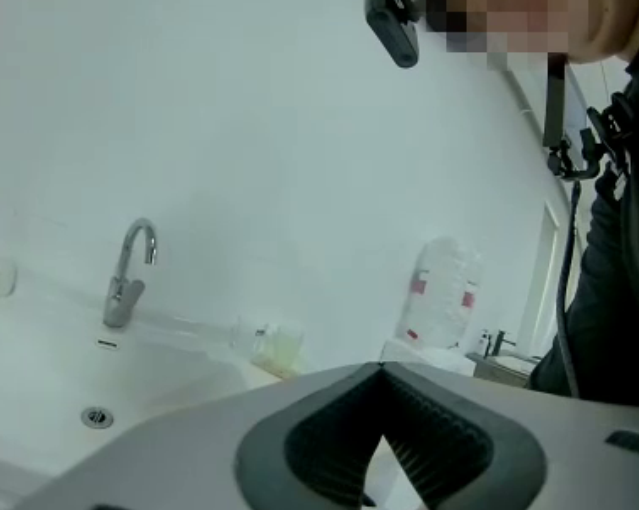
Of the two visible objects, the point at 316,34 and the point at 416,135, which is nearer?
the point at 316,34

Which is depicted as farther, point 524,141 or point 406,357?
point 524,141

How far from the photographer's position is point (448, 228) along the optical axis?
1.178 metres

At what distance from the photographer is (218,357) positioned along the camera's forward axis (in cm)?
63.7

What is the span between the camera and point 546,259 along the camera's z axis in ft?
6.692

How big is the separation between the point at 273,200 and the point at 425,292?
2.433ft

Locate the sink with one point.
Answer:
(5, 385)

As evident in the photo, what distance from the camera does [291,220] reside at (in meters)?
0.795

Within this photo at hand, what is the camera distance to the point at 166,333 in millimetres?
607

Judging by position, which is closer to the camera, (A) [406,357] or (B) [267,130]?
(B) [267,130]

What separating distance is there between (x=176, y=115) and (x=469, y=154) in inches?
53.15

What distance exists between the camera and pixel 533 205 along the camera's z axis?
1.716 metres

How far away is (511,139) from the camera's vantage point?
1.414 metres

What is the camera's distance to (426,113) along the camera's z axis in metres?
0.997

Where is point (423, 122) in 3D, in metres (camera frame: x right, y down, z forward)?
(0.449, -0.607, 0.997)

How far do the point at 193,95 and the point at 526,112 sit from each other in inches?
93.71

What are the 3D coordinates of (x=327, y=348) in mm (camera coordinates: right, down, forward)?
(21, 351, 936)

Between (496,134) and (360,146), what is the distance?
116.3 centimetres
